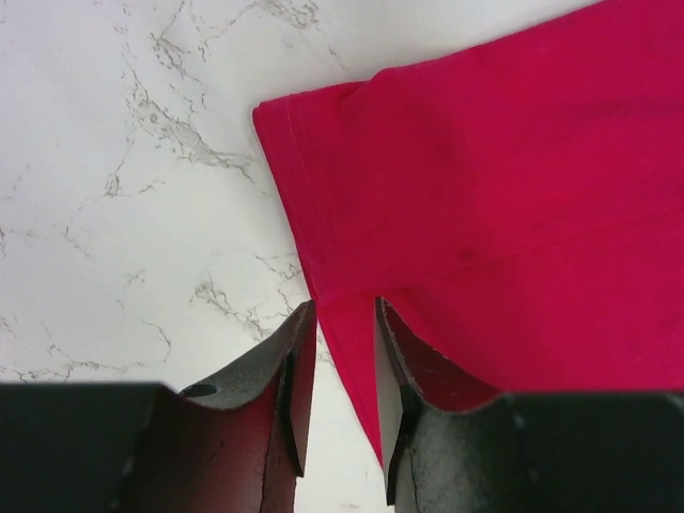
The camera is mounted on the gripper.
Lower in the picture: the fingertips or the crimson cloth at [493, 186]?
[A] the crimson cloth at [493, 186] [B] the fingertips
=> B
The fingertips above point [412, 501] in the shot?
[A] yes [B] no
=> A
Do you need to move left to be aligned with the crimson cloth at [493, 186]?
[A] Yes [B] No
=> B
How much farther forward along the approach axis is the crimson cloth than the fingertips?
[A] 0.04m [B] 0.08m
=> B
